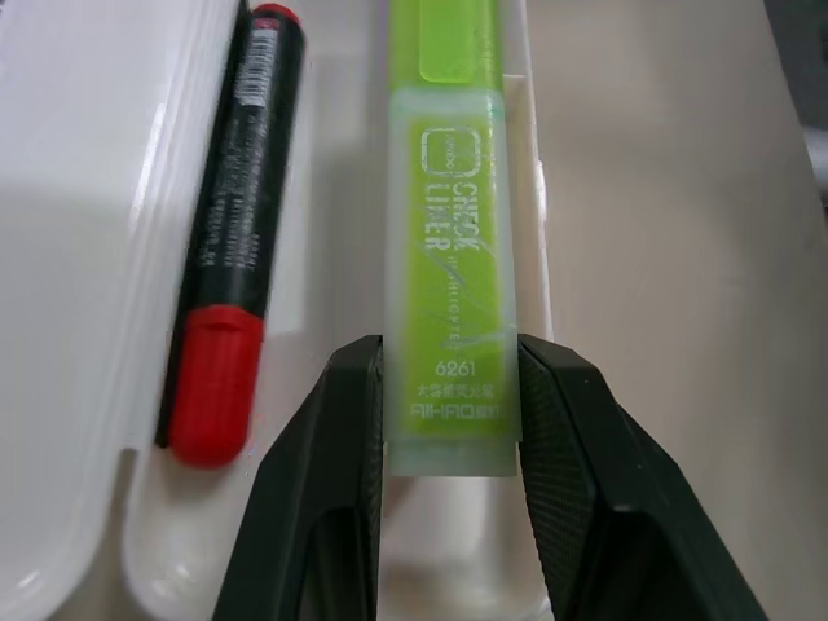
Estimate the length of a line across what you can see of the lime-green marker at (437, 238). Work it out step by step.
True size: about 2.4 cm
Edges: (387, 238), (511, 238)
Size in pixels = 511 - 387 = 124 px
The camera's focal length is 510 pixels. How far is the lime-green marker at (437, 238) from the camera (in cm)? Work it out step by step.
Depth = focal length * true size / size in pixels = 510 * 2.4 / 124 = 9.9 cm
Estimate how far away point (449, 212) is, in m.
0.097
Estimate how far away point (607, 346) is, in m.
0.127
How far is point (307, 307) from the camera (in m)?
0.131
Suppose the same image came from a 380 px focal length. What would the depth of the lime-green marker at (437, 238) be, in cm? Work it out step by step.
Depth = focal length * true size / size in pixels = 380 * 2.4 / 124 = 7.4 cm
